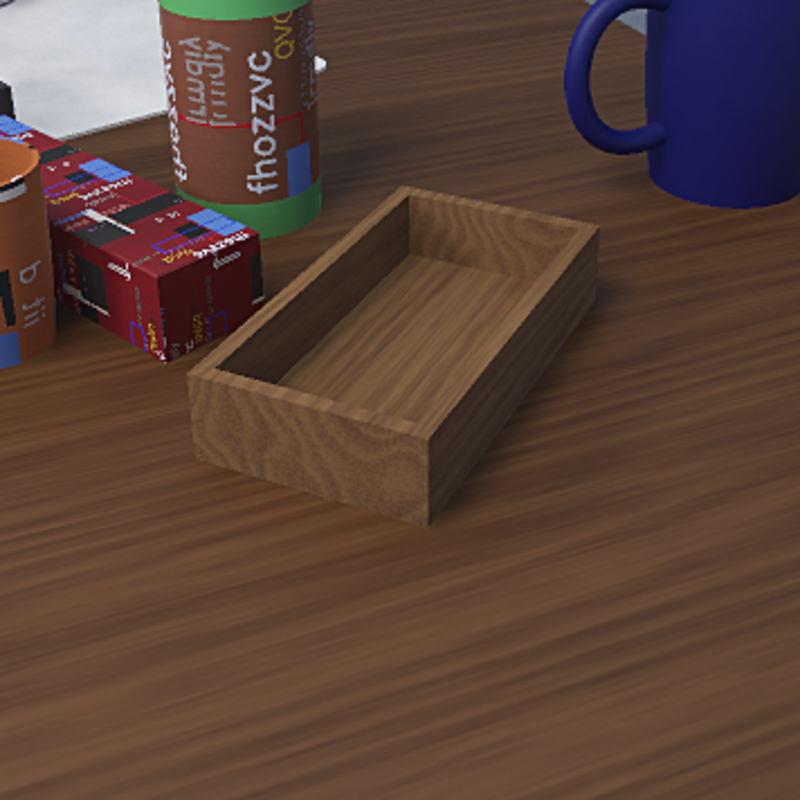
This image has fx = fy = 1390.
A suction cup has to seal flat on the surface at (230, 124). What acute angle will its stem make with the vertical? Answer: 90°
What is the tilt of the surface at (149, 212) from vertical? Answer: 90°
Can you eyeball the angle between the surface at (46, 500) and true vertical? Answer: 90°
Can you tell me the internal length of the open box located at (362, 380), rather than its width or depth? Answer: 0.129 meters
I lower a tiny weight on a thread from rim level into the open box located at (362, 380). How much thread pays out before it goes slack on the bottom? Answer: 0.024 meters
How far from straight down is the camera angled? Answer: 56°
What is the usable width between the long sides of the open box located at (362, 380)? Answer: 0.065 meters
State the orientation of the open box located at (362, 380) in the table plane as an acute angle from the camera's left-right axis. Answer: 64°
